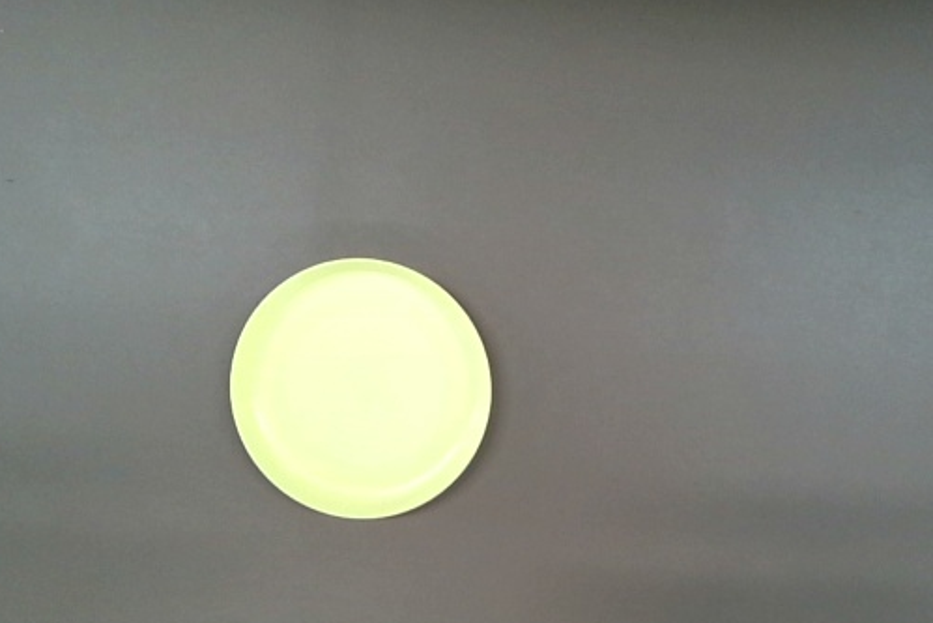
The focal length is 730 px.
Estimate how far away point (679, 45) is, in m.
0.50
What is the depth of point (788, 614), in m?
0.55
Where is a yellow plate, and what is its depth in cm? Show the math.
Position in the image: (359, 384)
Endpoints: (230, 388), (490, 388)
Span in pixels = 490 − 230 = 260 px
Real span ≈ 18.6 cm
Distance = focal length × real span / span in pixels = 730 × 18.6 / 260 = 52.2 cm
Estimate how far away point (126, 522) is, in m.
0.55
